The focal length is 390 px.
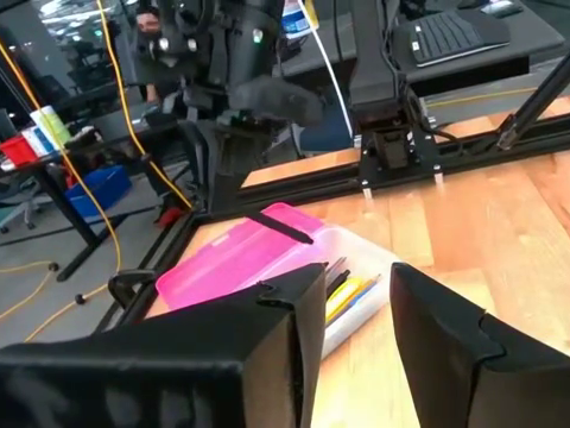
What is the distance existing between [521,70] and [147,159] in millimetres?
1633

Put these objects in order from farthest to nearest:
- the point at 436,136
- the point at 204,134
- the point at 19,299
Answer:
the point at 19,299 > the point at 436,136 > the point at 204,134

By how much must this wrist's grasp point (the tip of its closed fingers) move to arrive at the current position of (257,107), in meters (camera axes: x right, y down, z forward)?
(-0.035, -0.087, 0.136)

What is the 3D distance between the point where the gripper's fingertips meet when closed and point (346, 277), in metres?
0.347

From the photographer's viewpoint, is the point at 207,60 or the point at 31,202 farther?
the point at 31,202

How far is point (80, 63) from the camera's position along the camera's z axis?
3.516 meters

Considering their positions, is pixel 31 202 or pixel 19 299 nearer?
pixel 19 299

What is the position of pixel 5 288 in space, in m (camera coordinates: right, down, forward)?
(-1.948, 0.520, 2.814)

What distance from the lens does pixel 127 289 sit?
22.87 inches

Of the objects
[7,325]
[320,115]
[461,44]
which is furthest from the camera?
[7,325]

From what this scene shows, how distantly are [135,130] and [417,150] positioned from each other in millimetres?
1604

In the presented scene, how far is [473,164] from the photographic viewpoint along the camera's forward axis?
21.42 inches

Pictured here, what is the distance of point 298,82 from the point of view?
2.886 feet

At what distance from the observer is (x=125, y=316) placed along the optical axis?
527 millimetres

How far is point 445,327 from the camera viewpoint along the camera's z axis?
66 mm

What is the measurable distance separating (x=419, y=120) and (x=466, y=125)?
16.7cm

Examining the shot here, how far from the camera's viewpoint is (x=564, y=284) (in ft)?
1.119

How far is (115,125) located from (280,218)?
1.786 meters

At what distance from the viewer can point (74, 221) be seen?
2821mm

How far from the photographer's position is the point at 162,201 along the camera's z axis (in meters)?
3.113

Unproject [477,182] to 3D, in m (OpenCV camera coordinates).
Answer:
(0.270, -0.044, 0.518)

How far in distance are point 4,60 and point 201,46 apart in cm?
405.9

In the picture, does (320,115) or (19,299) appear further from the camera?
(19,299)

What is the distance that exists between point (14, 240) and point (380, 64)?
3985mm

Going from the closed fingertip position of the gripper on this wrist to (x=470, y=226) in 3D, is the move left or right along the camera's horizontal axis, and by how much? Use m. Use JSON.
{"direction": "right", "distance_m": 0.208}

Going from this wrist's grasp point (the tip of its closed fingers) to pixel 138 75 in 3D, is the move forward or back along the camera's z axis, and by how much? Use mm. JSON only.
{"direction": "forward", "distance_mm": 165}

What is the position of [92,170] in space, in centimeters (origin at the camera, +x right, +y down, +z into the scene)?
(-174.5, -39.3, 362.3)
